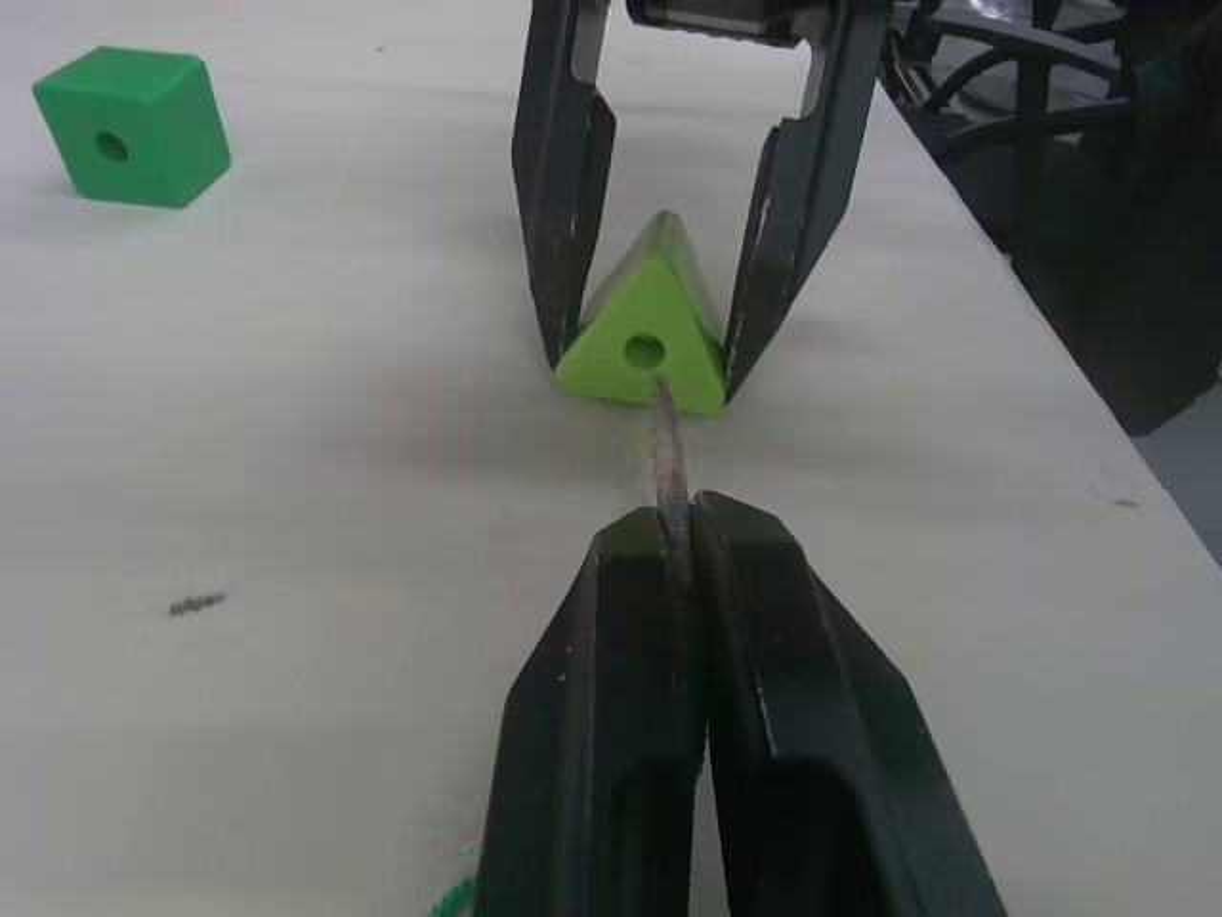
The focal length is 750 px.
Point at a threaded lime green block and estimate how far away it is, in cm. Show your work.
Pixel: (134, 119)
Endpoints: (104, 46), (174, 205)
Size in pixels = sqrt((174 - 104)^2 + (205 - 46)^2) = 174 px
Actual size ≈ 4.1 cm
Depth = focal length * actual size / size in pixels = 750 * 4.1 / 174 = 17.7 cm
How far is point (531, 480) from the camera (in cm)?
12.9
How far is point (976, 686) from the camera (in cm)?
10.7
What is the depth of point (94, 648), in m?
0.102
